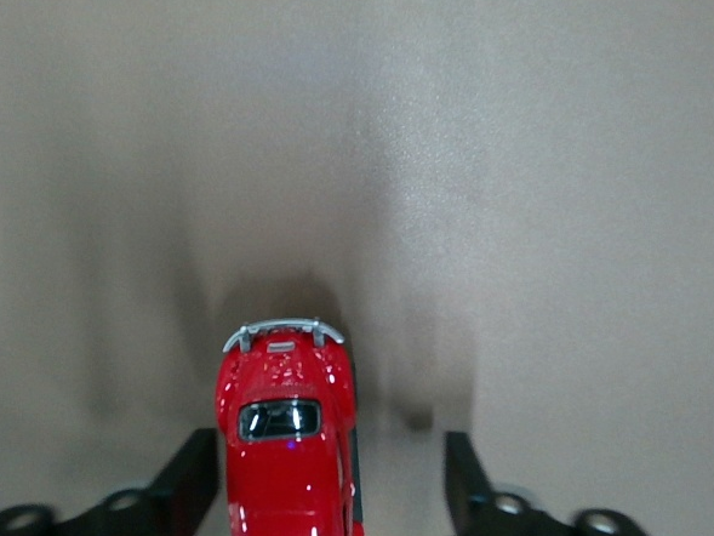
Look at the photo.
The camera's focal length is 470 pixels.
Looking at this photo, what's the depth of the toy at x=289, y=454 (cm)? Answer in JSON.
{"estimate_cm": 12.8}
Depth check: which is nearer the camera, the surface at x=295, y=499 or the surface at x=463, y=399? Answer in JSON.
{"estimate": "surface at x=295, y=499"}
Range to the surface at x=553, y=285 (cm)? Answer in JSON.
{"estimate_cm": 16.5}
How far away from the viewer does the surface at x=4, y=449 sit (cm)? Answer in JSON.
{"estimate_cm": 16.6}
